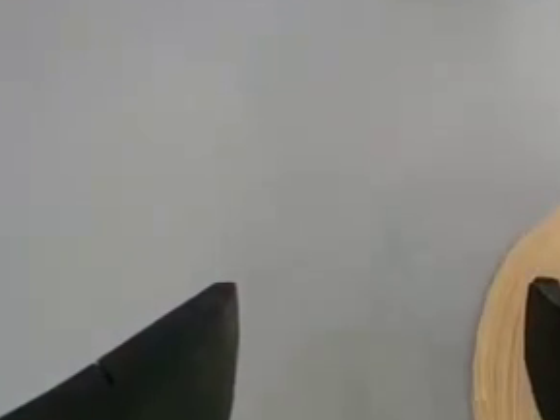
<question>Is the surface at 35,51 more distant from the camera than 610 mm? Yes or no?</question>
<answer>no</answer>
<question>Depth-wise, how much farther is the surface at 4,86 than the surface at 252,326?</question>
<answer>About 84 mm.</answer>
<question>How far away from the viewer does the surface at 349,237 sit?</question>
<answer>329 mm.</answer>
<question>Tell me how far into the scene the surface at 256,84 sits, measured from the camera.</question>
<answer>The depth is 399 mm.</answer>
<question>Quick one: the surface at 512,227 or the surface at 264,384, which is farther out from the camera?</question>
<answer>The surface at 512,227 is more distant.</answer>
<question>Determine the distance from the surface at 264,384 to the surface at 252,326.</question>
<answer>It comes to 29 mm.</answer>
